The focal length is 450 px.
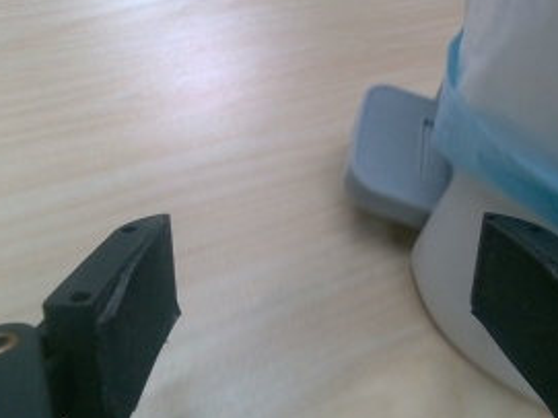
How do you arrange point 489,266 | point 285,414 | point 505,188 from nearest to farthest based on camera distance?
point 489,266 < point 505,188 < point 285,414

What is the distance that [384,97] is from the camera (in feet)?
0.672

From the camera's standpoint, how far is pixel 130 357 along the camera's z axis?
2.98 inches

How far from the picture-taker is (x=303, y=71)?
0.252 m

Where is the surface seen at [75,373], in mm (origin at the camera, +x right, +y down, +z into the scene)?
(-31, 25, 67)

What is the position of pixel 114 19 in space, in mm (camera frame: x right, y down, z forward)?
(-94, -108, 255)

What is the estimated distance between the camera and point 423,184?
0.175 m

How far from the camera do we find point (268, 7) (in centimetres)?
29.0

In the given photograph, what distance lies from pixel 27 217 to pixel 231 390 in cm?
10.0

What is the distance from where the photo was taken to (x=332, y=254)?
0.588 ft

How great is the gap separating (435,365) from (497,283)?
79 mm

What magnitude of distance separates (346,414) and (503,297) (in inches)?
2.99

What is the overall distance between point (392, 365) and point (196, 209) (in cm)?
9.5

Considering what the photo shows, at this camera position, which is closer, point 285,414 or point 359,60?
point 285,414

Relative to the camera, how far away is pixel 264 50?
0.847 feet

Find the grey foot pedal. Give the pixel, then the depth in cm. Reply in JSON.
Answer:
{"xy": [396, 157], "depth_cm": 18.2}

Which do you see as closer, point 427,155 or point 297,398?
point 297,398

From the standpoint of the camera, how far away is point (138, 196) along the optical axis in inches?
7.13
